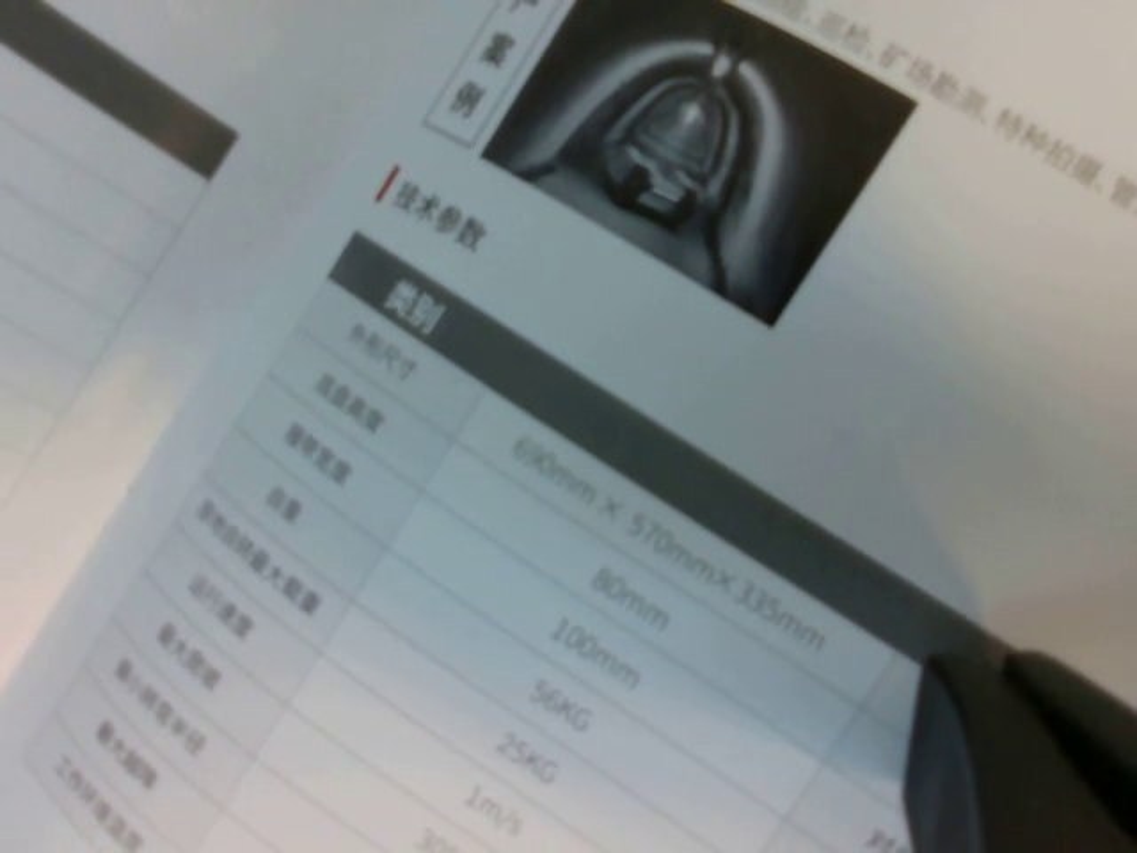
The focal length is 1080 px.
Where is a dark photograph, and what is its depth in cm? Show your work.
Pixel: (688, 125)
Edge pixels: (552, 41), (845, 216)
Size in the image = √((845 - 552)² + (216 - 41)²) = 341 px
Physical size ≈ 4.3 cm
Distance = focal length × physical size / size in the image = 1080 × 4.3 / 341 = 13.6 cm
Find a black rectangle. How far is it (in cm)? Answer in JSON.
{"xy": [633, 445], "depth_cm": 12.9}
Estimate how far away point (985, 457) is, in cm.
12.4
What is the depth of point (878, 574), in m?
0.12
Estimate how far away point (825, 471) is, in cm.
12.7
